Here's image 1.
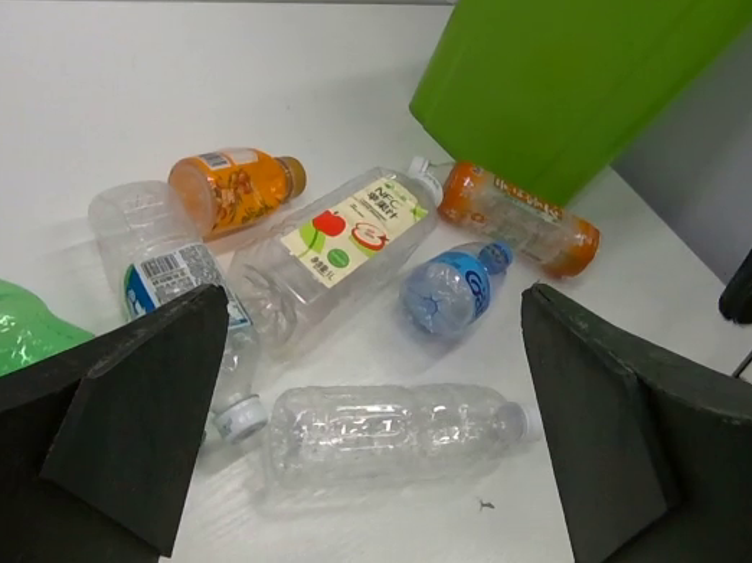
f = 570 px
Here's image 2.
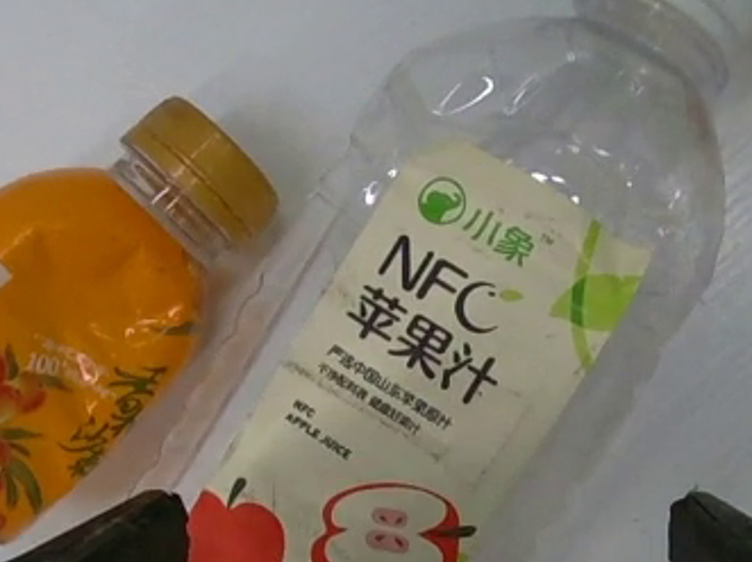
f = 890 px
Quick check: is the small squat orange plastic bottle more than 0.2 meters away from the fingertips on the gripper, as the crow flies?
No.
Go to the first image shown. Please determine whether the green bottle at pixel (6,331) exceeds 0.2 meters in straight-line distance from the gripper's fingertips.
Yes.
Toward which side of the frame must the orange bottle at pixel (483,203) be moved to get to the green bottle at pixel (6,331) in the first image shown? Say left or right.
Left.
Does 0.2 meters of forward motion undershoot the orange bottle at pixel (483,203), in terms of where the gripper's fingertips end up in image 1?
Yes.
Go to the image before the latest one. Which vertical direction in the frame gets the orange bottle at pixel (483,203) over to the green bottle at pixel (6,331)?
Down.
